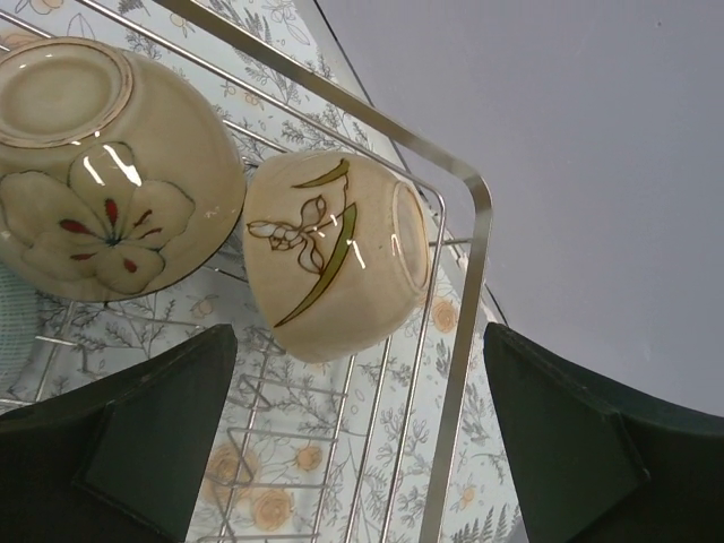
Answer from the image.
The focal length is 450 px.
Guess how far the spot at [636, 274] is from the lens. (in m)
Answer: 0.31m
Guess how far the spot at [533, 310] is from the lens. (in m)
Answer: 0.40m
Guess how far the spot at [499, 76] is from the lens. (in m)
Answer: 0.29m
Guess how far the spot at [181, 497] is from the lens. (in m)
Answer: 0.11m
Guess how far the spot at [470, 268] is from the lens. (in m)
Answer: 0.26m
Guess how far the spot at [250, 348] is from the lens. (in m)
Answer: 0.29m
